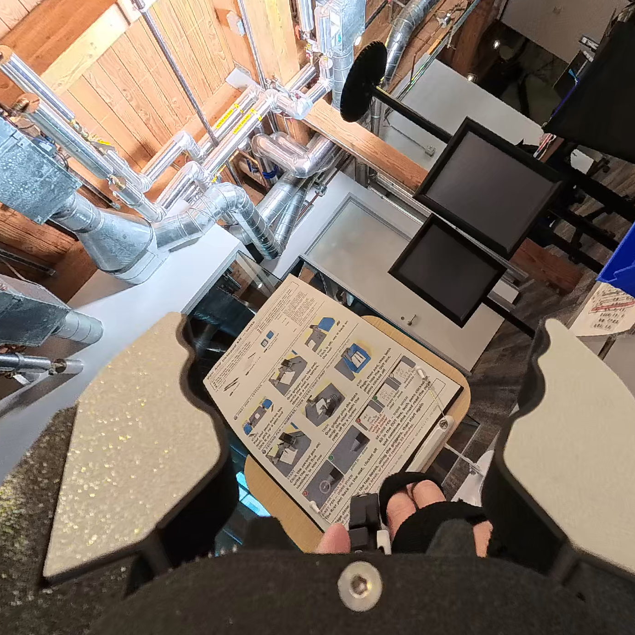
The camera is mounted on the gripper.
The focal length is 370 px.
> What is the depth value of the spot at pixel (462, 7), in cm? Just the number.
436.5
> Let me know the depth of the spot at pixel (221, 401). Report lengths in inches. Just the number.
27.7
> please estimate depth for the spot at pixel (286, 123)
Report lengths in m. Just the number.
3.624
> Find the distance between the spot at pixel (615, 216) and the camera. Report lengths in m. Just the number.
2.930
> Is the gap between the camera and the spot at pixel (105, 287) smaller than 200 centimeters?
Nope
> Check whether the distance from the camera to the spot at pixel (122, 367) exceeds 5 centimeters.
Yep
